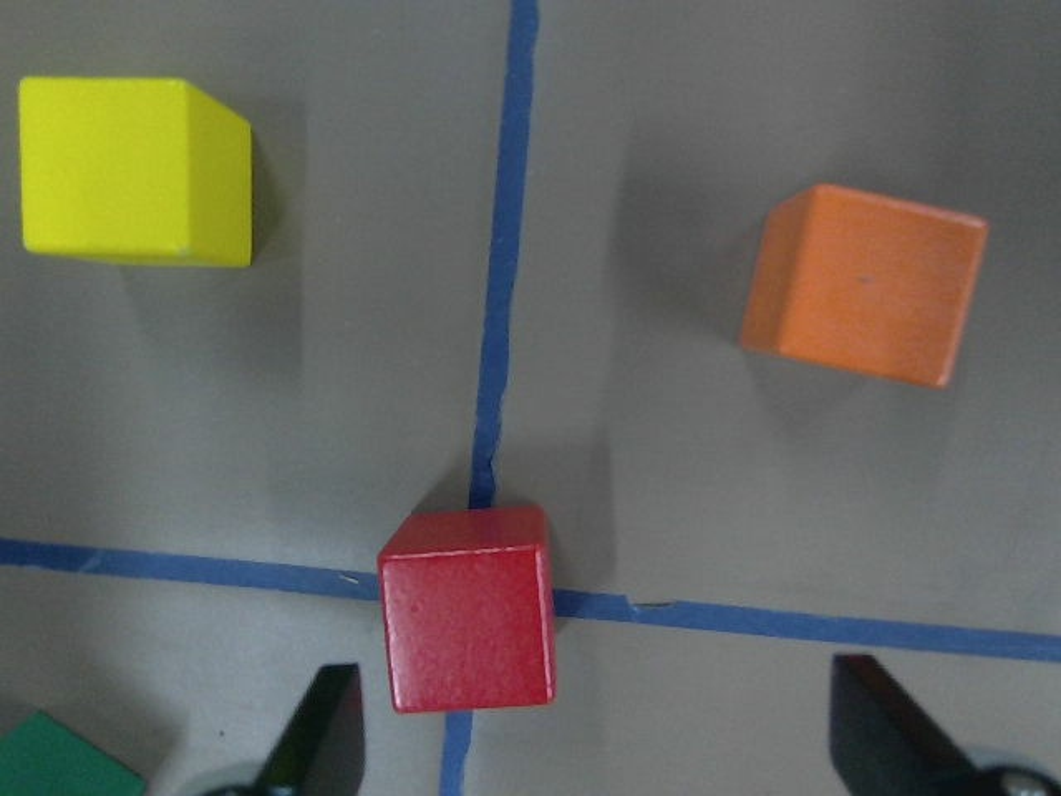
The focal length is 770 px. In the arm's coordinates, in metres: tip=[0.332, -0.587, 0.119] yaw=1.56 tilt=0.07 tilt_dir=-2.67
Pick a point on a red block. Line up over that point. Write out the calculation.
Red block: at (466, 587)
Where the gripper would land: (580, 555)
Error right in the image: about -0.034 m
Error up in the image: about 0.003 m
Image right, in the arm's axes = (cos(yaw), sin(yaw)) = (cos(1.56), sin(1.56)) = (0.011, 1.000)
Image up, in the arm's axes = (-sin(yaw), cos(yaw)) = (-1.000, 0.011)
Move = error right * image right + error up * image up = -0.034 * (0.011, 1.000) + 0.003 * (-1.000, 0.011) = (-0.003, -0.034) m
New position = tip + move = (0.332, -0.587) + (-0.003, -0.034) = (0.329, -0.621) m
Distance to move = sqrt((-0.003)^2 + (-0.034)^2) = 0.034 m
Already lined up (within 0.02 m)? 0.034 >= 0.02, so no
